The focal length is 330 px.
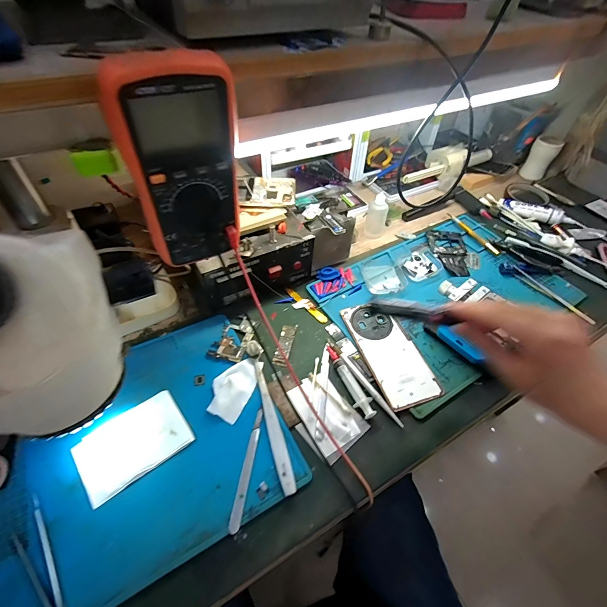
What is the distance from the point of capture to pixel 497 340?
283 mm

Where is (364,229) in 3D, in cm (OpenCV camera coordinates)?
(11.2, -13.6, 61.0)

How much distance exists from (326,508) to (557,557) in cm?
102.4

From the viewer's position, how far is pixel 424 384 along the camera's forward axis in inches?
16.42

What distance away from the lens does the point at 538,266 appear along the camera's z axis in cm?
55.7

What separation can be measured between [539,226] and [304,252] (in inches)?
18.95

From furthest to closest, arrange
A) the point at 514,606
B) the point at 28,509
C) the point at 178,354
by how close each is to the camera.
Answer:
1. the point at 514,606
2. the point at 178,354
3. the point at 28,509

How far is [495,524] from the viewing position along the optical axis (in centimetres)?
98.4

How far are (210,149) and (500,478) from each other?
119.0 centimetres

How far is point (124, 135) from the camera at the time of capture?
0.237 metres

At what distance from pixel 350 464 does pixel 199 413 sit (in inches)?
6.98

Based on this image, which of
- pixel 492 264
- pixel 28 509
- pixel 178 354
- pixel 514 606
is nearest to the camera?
pixel 28 509

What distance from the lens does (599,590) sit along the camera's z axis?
860mm

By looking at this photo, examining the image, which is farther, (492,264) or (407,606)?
(492,264)

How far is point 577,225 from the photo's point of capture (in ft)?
2.104

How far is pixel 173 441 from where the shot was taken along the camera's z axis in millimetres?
356

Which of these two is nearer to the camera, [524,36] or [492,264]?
[524,36]

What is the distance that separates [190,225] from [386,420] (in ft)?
0.993

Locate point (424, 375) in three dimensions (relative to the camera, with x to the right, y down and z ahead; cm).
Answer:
(15.5, 9.2, 42.3)

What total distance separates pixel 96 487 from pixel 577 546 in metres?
1.210

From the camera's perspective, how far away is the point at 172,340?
0.447 metres

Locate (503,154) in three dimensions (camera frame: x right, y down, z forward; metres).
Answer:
(0.461, -0.343, 0.766)

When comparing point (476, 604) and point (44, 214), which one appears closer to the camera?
point (44, 214)
